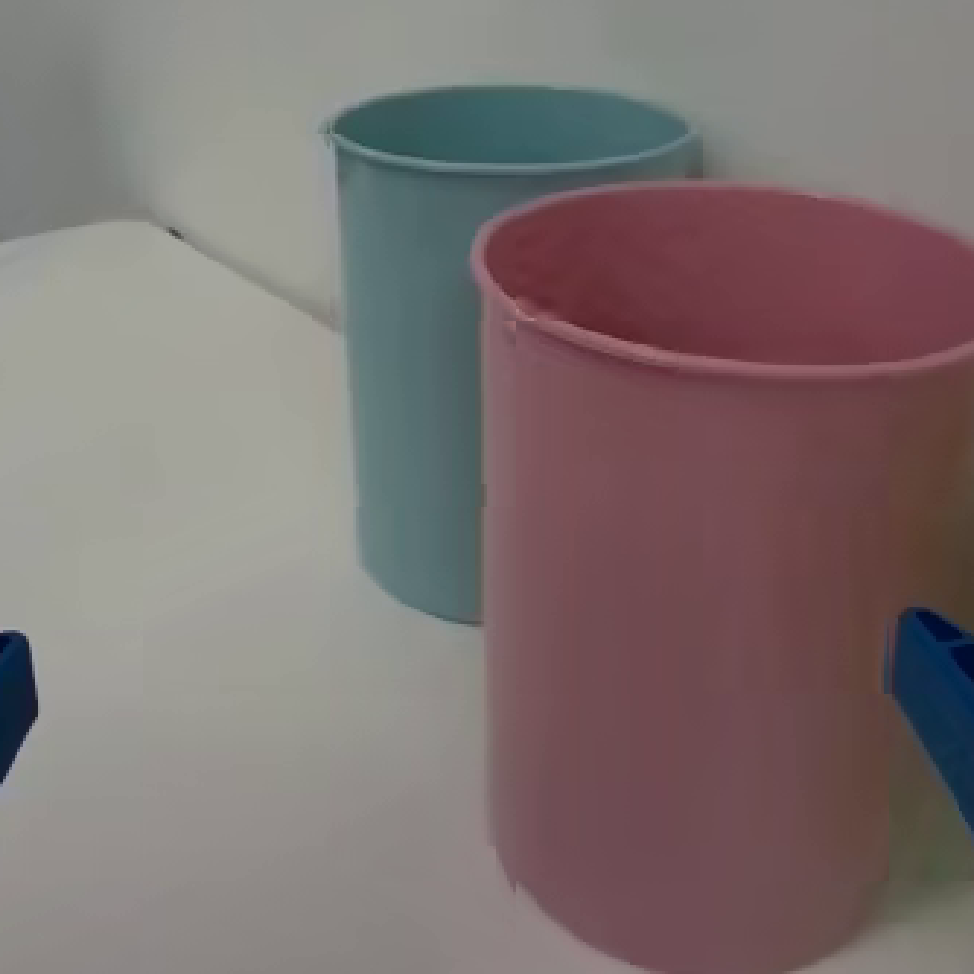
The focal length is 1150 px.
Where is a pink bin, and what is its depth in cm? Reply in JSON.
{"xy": [730, 570], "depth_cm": 30.3}
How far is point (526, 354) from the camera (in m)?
0.312
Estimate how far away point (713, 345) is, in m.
0.435
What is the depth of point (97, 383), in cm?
77.0
